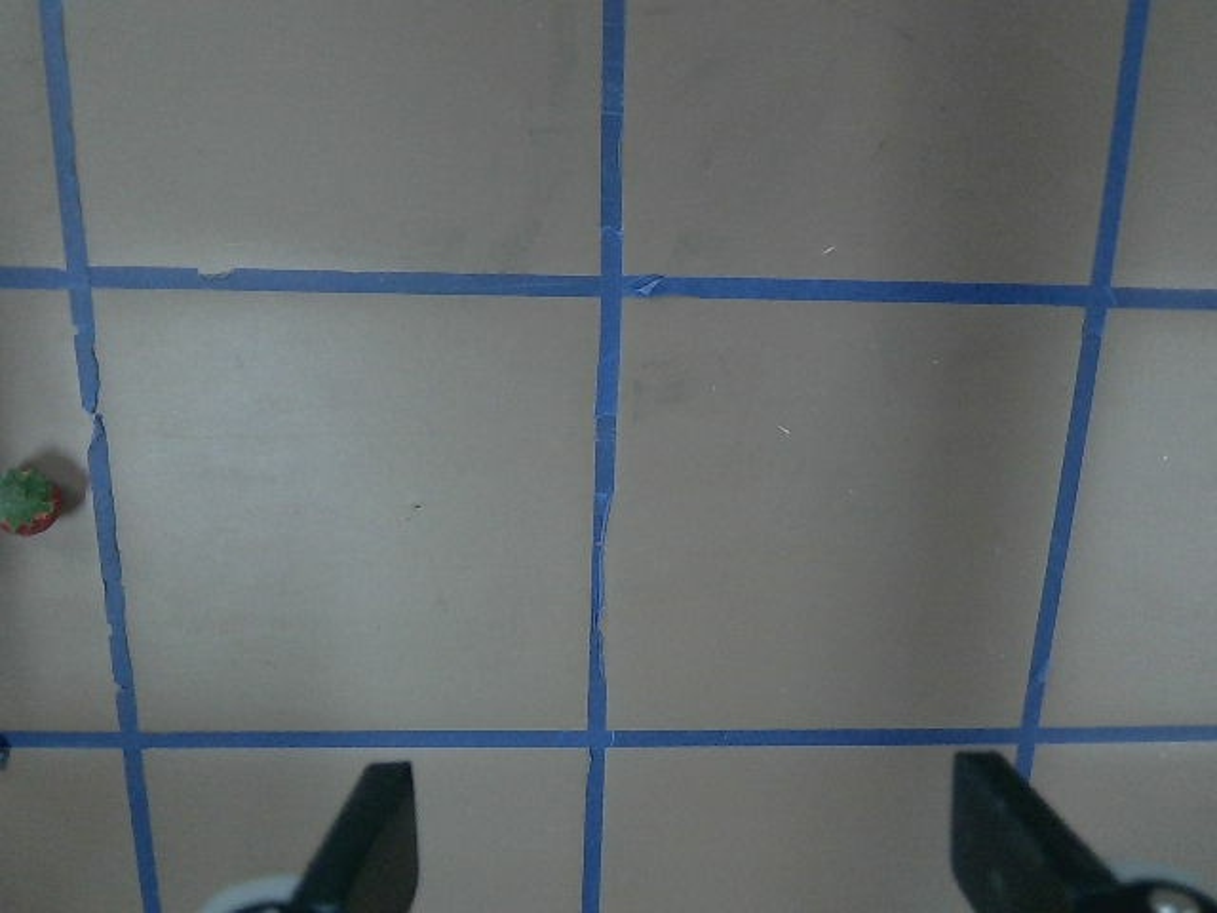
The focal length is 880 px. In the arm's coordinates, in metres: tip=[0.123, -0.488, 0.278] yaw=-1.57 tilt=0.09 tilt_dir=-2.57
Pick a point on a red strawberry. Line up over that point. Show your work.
Red strawberry: at (31, 499)
Going straight down, the gripper lands at: (612, 475)
Offset right in the picture ≈ -0.263 m
Offset up in the picture ≈ 0.003 m
Picture right, in the arm's axes = (cos(yaw), sin(yaw)) = (cos(-1.57), sin(-1.57)) = (0.001, -1.000)
Picture up, in the arm's axes = (-sin(yaw), cos(yaw)) = (1.000, 0.001)
Move = offset right * picture right + offset up * picture up = -0.263 * (0.001, -1.000) + 0.003 * (1.000, 0.001) = (0.003, 0.263) m
New position = tip + move = (0.123, -0.488) + (0.003, 0.263) = (0.126, -0.225) m
Distance to move = sqrt(0.003^2 + 0.263^2) = 0.263 m
Already lined up (within 0.02 m)? 0.263 >= 0.02, so no
